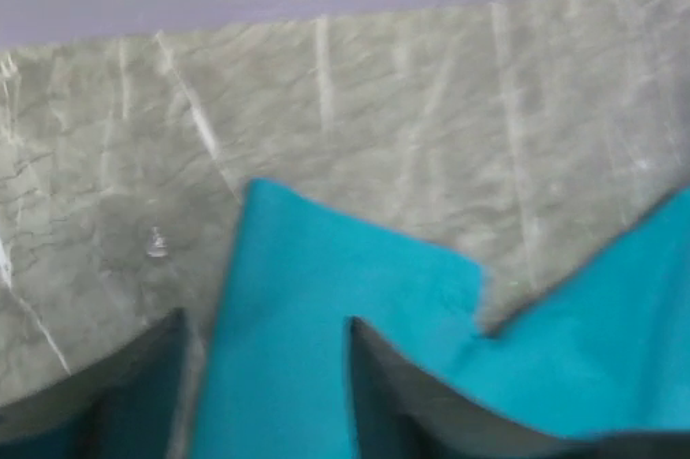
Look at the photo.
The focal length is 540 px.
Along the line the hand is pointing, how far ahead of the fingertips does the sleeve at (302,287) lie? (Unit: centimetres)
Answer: Approximately 7.1 cm.
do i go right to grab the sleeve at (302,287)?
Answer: Yes.
